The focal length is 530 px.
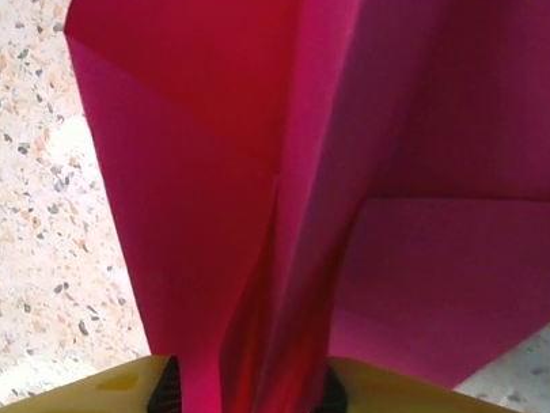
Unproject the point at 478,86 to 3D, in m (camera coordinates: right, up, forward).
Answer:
(0.036, 0.021, 0.095)

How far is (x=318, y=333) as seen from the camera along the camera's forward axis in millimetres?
94

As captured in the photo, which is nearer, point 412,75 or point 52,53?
point 412,75

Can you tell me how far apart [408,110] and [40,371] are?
116 mm

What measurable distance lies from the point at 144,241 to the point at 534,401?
87mm

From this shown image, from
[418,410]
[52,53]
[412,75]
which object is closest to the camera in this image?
[418,410]

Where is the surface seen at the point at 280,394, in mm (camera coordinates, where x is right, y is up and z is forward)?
(1, -33, 95)

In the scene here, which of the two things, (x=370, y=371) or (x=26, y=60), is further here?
(x=26, y=60)

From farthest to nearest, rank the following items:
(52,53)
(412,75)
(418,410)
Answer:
1. (52,53)
2. (412,75)
3. (418,410)

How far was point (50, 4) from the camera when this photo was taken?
111 mm

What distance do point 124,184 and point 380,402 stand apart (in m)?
0.072

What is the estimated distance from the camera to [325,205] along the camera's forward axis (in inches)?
3.63

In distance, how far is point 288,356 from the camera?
0.093m

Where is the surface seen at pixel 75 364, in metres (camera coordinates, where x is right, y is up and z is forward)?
(-0.052, -0.041, 0.137)

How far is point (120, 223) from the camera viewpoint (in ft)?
0.394

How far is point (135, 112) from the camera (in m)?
0.112

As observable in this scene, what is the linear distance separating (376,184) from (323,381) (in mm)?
38

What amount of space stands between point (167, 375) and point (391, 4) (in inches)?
2.66

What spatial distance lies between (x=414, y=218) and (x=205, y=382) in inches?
2.27

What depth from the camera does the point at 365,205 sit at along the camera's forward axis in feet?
0.339

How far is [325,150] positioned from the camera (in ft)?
0.289

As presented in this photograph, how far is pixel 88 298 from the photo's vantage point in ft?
0.426

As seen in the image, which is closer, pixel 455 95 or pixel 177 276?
pixel 455 95
